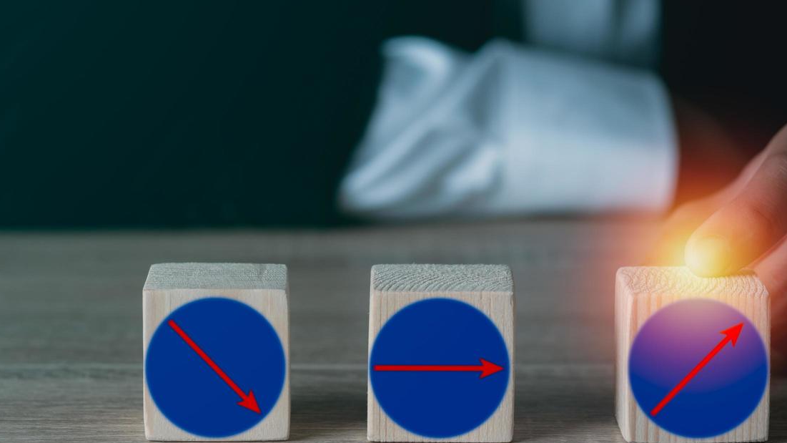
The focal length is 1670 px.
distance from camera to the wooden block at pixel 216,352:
39.7 centimeters
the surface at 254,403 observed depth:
39.9 centimeters
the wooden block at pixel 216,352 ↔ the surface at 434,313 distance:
5.3 centimeters
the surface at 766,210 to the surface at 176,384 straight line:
14.8 centimeters
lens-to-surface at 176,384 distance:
39.8 centimeters
